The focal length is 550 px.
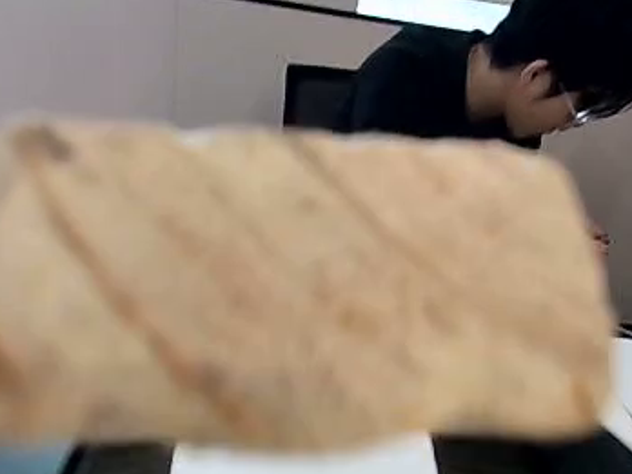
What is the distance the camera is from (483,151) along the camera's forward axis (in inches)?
2.67

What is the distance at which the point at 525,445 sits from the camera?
0.063m

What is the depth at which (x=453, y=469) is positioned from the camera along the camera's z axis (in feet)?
0.270

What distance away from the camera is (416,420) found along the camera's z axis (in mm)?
58

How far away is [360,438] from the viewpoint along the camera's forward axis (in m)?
0.057

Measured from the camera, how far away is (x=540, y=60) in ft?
3.112

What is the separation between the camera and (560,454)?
6.1 cm

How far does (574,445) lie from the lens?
0.063 metres

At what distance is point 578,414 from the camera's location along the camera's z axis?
62 mm
